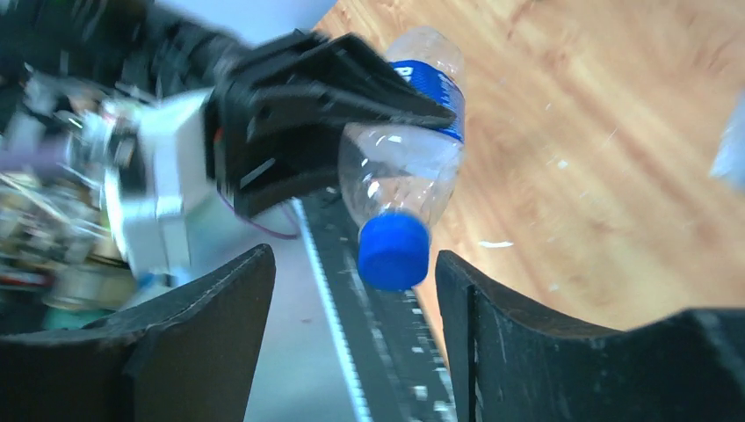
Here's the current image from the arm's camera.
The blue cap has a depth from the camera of 0.150 meters.
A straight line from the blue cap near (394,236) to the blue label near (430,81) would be 0.137 meters long.
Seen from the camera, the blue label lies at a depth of 0.245 meters.
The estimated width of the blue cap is 0.028 meters.
